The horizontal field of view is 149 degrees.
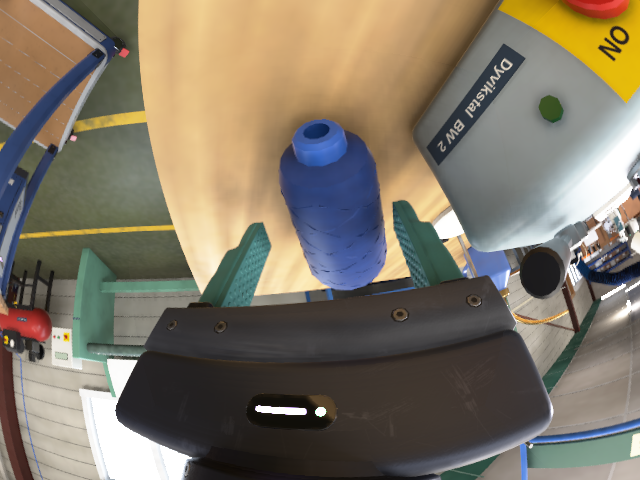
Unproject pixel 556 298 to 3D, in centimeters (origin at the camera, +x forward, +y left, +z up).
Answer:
(456.6, -688.4, -170.3)

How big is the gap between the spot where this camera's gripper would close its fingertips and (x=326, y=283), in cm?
5.0

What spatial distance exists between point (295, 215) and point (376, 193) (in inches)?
1.65

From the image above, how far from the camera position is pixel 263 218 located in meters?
0.184

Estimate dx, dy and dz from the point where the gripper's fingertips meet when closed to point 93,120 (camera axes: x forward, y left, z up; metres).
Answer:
(0.495, 1.003, 0.517)

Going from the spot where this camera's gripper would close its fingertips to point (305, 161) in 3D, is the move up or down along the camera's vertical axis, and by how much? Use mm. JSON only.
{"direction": "up", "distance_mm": 24}

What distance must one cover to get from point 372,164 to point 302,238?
0.059 m

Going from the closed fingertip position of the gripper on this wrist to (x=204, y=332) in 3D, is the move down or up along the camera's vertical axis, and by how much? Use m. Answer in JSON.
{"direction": "down", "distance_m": 0.037}

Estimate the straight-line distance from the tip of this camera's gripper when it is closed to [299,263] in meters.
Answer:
0.135

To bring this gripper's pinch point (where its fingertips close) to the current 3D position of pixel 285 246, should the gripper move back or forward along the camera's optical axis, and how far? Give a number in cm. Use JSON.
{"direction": "forward", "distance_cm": 8.1}

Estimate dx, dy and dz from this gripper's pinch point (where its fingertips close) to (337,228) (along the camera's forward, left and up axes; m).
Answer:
(-0.035, -0.003, -0.004)

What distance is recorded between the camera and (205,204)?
152 millimetres

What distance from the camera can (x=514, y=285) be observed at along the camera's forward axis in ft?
13.064

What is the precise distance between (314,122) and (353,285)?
0.381 ft

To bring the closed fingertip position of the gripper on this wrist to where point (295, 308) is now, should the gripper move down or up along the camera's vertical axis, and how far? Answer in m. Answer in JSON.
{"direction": "down", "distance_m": 0.029}

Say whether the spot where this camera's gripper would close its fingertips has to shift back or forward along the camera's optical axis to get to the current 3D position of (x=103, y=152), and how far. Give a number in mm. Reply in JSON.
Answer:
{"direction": "forward", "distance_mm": 655}

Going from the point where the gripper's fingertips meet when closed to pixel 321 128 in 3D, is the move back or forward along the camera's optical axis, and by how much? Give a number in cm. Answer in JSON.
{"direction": "back", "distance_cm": 5.0}

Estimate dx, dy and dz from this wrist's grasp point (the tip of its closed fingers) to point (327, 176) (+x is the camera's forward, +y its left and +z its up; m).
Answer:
(-0.053, 0.002, 0.017)

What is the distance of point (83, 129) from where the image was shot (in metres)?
0.652

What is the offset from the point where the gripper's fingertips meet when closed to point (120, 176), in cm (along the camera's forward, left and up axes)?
(82.2, 108.0, 33.3)
